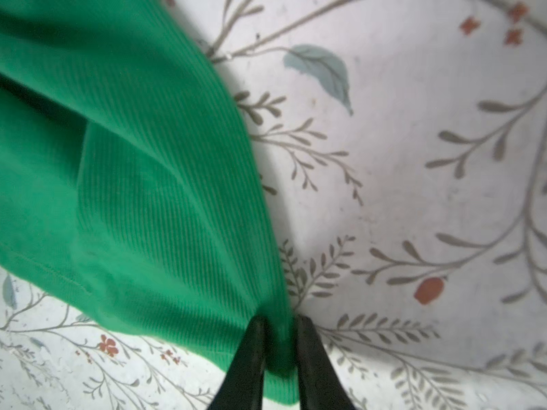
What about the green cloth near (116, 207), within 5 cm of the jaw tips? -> no
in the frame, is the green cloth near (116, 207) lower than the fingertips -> no
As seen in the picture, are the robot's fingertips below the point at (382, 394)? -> no
